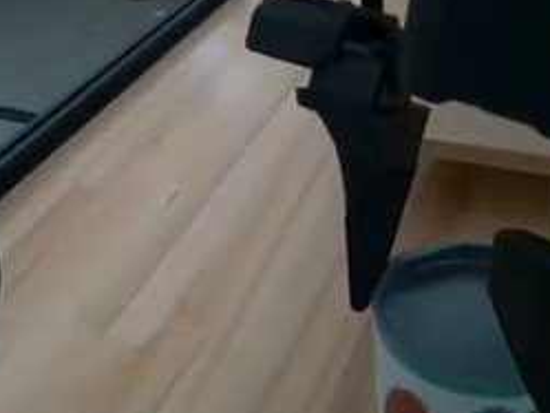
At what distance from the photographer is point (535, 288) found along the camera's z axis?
0.10 meters

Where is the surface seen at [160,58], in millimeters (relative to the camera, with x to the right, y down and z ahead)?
(-99, -127, 602)

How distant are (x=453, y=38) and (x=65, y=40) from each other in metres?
2.83

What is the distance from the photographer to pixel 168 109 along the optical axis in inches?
20.95

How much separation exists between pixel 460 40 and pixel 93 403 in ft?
0.78

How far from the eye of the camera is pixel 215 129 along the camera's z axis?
50.3 centimetres

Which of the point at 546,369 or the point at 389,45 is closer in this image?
the point at 546,369

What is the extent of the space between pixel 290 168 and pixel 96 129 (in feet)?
0.51

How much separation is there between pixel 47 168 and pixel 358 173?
308mm

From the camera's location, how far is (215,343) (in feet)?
1.14

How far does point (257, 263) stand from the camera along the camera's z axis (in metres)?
0.39

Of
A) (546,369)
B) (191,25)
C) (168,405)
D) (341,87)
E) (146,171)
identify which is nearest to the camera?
(546,369)

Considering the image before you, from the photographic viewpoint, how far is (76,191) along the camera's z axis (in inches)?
17.88

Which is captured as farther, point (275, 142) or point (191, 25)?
point (191, 25)

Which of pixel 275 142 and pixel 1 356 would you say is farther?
pixel 275 142

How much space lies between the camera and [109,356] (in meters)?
0.34

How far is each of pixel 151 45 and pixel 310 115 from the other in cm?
17.3

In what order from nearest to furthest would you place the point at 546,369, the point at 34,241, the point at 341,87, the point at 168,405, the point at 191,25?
1. the point at 546,369
2. the point at 341,87
3. the point at 168,405
4. the point at 34,241
5. the point at 191,25

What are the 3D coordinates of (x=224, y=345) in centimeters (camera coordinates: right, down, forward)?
(-2.5, 6.5, 34.5)

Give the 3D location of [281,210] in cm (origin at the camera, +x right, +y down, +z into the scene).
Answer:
(0.3, 0.2, 42.3)

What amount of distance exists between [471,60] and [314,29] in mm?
72

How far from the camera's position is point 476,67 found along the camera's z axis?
15.8cm

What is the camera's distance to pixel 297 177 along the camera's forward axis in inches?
17.68
